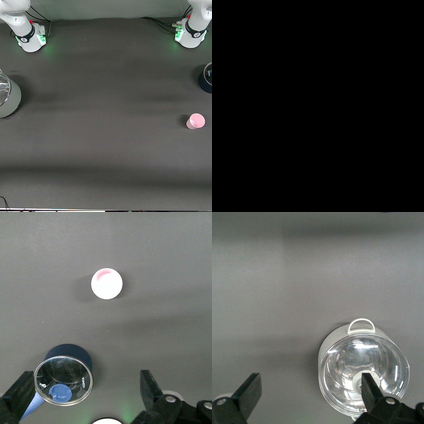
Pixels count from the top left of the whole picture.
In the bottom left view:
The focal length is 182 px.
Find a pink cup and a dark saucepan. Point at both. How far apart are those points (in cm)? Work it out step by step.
Pink cup: at (106, 283), depth ≈ 45.5 cm
Dark saucepan: at (65, 379), depth ≈ 52.8 cm
Offset across the image ≈ 29.3 cm
Depth offset = 52.8 − 45.5 = 7.3 cm
Straight-line distance = √(offset across the image² + depth offset²) = √(29.3² + 7.3²) = 30.2 cm
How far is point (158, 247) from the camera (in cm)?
49.5
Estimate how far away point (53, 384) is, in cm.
52.1
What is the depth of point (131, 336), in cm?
57.3
